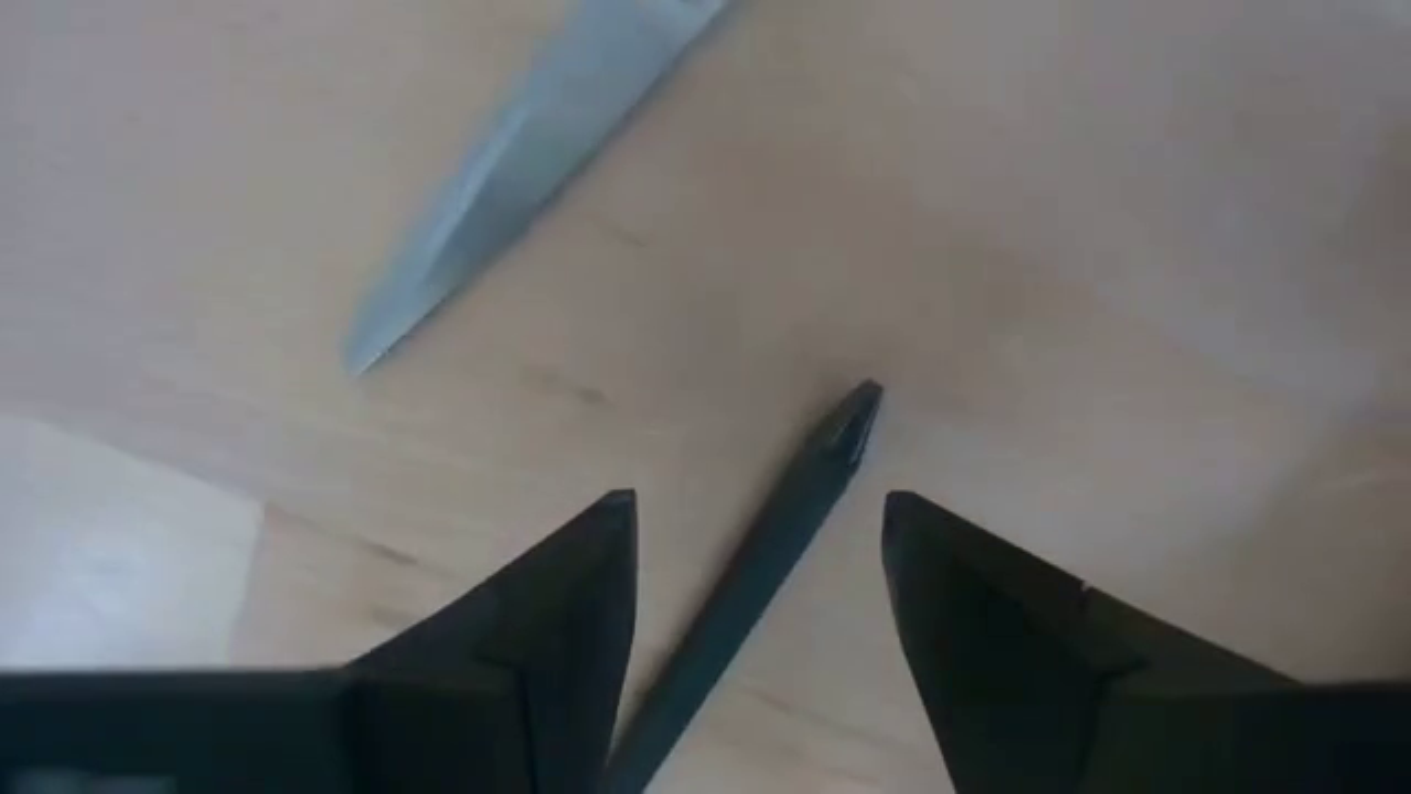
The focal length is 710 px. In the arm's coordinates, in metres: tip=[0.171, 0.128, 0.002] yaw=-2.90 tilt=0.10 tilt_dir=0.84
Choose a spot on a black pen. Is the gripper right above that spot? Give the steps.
Black pen: pixel (761, 550)
Going straight down, the gripper lands at: (771, 468)
Offset right in the image ≈ 0.000 m
Offset up in the image ≈ -0.014 m
Image right, in the arm's axes = (cos(yaw), sin(yaw)) = (cos(-2.90), sin(-2.90)) = (-0.971, -0.239)
Image up, in the arm's axes = (-sin(yaw), cos(yaw)) = (0.239, -0.971)
Move = offset right × image right + offset up × image up = 0.000 × (-0.971, -0.239) + (-0.014) × (0.239, -0.971) = (-0.003, 0.014) m
Goal = tip + move = (0.171, 0.128) + (-0.003, 0.014) = (0.168, 0.142) m
Length of the move = √((-0.003)² + 0.014²) = 0.014 m
Lined up (within 0.02 m)? 0.014 < 0.02, so yes
